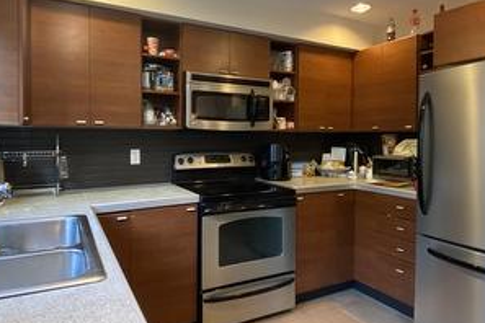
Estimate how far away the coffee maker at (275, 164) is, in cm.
295.1
